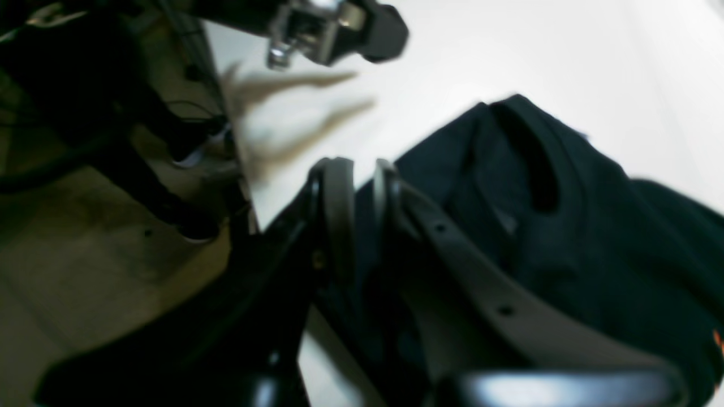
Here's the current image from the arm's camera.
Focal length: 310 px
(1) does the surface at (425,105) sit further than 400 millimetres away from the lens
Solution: No.
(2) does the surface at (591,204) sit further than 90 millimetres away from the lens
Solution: Yes.
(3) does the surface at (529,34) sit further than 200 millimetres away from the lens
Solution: Yes.
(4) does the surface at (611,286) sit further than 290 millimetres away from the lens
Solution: No.
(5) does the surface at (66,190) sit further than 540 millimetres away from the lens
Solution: Yes.
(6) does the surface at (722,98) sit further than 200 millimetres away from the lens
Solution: Yes.
